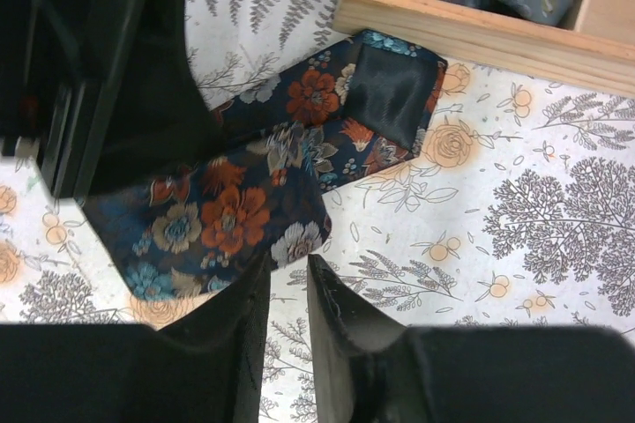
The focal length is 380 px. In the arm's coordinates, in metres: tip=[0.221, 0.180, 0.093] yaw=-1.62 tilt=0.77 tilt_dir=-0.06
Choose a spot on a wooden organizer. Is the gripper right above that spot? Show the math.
Wooden organizer: at (597, 55)
Spot straight below the gripper: (289, 249)
Offset right in the image: about 0.150 m
Offset up in the image: about 0.090 m
Image right, in the arm's axes = (cos(yaw), sin(yaw)) = (cos(-1.62), sin(-1.62)) = (-0.049, -0.999)
Image up, in the arm's axes = (-sin(yaw), cos(yaw)) = (0.999, -0.049)
Move = offset right * image right + offset up * image up = 0.150 * (-0.049, -0.999) + 0.090 * (0.999, -0.049) = (0.083, -0.154) m
Goal = tip + move = (0.221, 0.180) + (0.083, -0.154) = (0.304, 0.026) m
Distance to move = sqrt(0.083^2 + (-0.154)^2) = 0.175 m
Lined up (within 0.02 m)? 0.175 >= 0.02, so no
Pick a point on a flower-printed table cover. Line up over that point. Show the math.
Flower-printed table cover: at (498, 233)
Spot straight below the gripper: (289, 249)
Offset right in the image: about 0.132 m
Offset up in the image: about -0.003 m
Image right, in the arm's axes = (cos(yaw), sin(yaw)) = (cos(-1.62), sin(-1.62)) = (-0.049, -0.999)
Image up, in the arm's axes = (-sin(yaw), cos(yaw)) = (0.999, -0.049)
Move = offset right * image right + offset up * image up = 0.132 * (-0.049, -0.999) + (-0.003) * (0.999, -0.049) = (-0.009, -0.132) m
Goal = tip + move = (0.221, 0.180) + (-0.009, -0.132) = (0.212, 0.048) m
Distance to move = sqrt((-0.009)^2 + (-0.132)^2) = 0.132 m
Lined up before moving (within 0.02 m)? 0.132 >= 0.02, so no
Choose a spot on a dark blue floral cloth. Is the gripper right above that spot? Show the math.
Dark blue floral cloth: at (182, 226)
Spot straight below the gripper: (289, 249)
Offset right in the image: about -0.048 m
Offset up in the image: about 0.012 m
Image right, in the arm's axes = (cos(yaw), sin(yaw)) = (cos(-1.62), sin(-1.62)) = (-0.049, -0.999)
Image up, in the arm's axes = (-sin(yaw), cos(yaw)) = (0.999, -0.049)
Move = offset right * image right + offset up * image up = -0.048 * (-0.049, -0.999) + 0.012 * (0.999, -0.049) = (0.014, 0.047) m
Goal = tip + move = (0.221, 0.180) + (0.014, 0.047) = (0.235, 0.227) m
Distance to move = sqrt(0.014^2 + 0.047^2) = 0.049 m
Lined up (within 0.02 m)? 0.049 >= 0.02, so no
